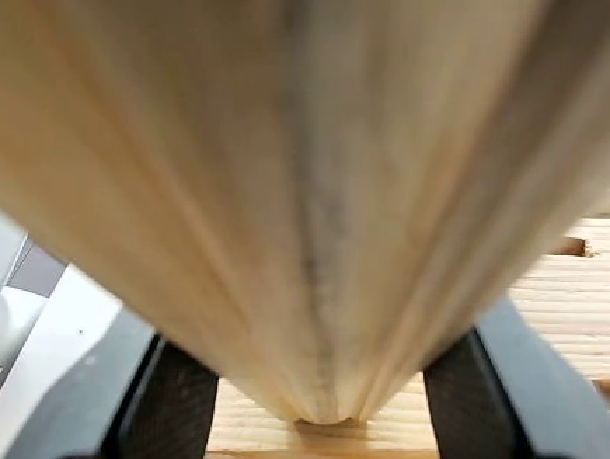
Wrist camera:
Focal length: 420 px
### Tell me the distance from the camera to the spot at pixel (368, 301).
0.061 m.

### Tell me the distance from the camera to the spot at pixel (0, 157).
0.043 m.

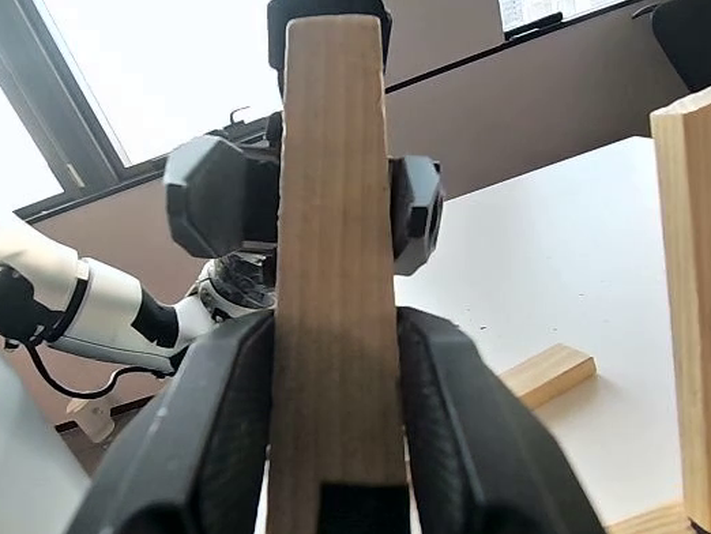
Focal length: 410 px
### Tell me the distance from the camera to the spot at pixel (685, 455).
0.202 m.

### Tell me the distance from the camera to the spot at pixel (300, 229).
0.103 m.

